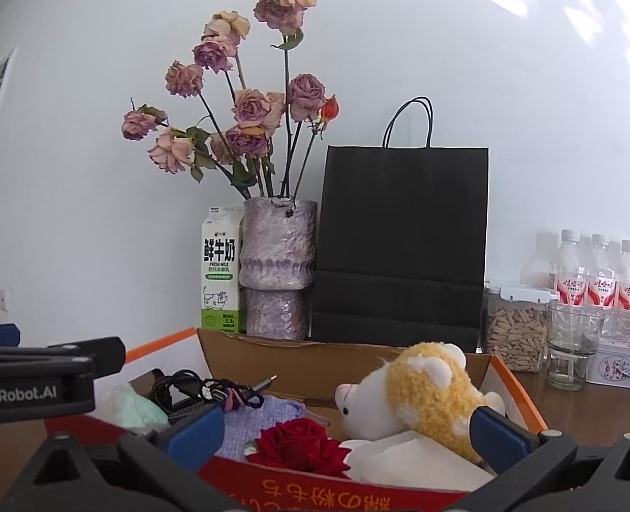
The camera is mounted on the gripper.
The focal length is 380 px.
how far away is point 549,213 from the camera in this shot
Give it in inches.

22.1

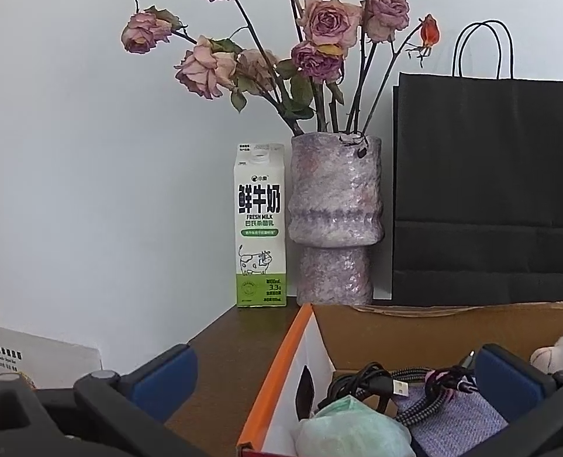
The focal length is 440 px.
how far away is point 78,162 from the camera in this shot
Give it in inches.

31.3

